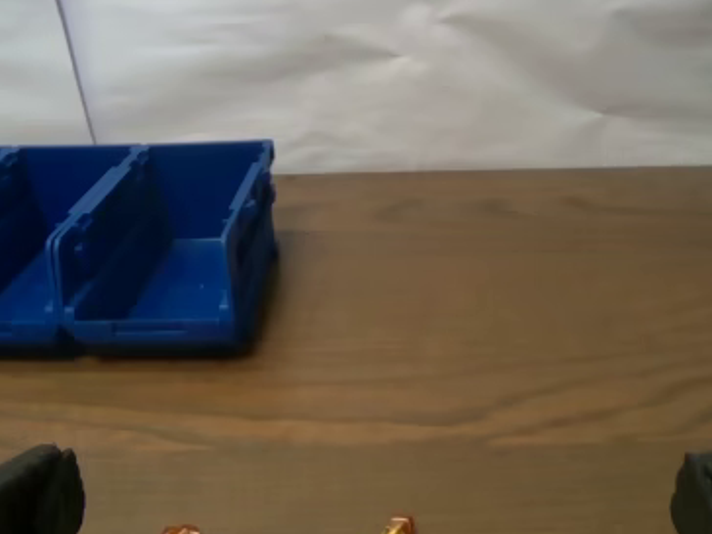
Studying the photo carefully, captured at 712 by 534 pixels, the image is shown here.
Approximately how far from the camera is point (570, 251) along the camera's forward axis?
0.475 meters

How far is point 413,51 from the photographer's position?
0.550 metres

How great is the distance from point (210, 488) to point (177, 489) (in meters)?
0.016

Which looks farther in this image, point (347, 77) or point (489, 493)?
point (347, 77)

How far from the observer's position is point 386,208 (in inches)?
21.73

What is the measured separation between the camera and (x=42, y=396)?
367mm

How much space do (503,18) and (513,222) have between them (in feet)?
0.569

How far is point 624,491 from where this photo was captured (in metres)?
0.289

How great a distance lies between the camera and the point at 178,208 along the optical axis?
1.640ft

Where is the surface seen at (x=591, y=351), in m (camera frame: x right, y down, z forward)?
(0.140, 0.050, 0.375)

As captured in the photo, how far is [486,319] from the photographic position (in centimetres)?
40.8

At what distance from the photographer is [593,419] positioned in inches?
12.89

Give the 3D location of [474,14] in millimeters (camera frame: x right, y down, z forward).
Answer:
(100, -213, 531)

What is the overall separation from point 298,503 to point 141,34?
0.433 metres

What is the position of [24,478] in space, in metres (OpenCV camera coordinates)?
(-0.043, 0.027, 0.085)

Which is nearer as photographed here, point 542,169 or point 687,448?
point 687,448

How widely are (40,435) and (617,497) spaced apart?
0.947ft

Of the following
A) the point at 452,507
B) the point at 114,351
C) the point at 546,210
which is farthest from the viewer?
the point at 546,210

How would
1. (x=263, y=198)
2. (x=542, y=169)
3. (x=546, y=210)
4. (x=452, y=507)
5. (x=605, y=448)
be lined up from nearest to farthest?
(x=452, y=507) → (x=605, y=448) → (x=263, y=198) → (x=546, y=210) → (x=542, y=169)

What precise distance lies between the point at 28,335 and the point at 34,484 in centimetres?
31.7

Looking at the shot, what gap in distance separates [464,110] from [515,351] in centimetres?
27.5

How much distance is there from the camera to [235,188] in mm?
489
